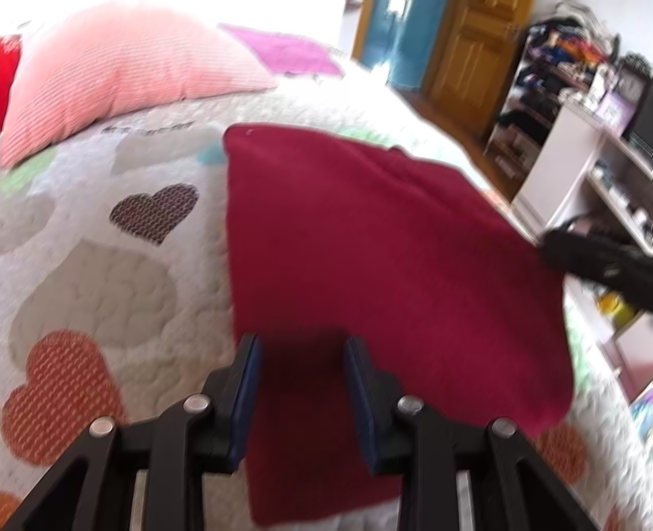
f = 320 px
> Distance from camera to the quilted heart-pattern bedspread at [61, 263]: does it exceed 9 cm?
Yep
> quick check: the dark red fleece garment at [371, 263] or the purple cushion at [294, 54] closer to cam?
The dark red fleece garment is closest.
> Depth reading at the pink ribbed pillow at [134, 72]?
About 25.9 cm from the camera.
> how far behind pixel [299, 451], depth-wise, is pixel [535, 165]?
Something like 121.7 cm.
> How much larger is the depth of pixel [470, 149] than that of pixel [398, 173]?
By about 174.5 cm.
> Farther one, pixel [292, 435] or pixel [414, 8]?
My answer is pixel [414, 8].
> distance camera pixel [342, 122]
Looks like 36.9 cm.
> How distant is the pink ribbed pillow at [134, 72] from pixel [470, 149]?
I get 217.0 cm.
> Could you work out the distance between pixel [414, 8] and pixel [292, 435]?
Around 328.4 cm.
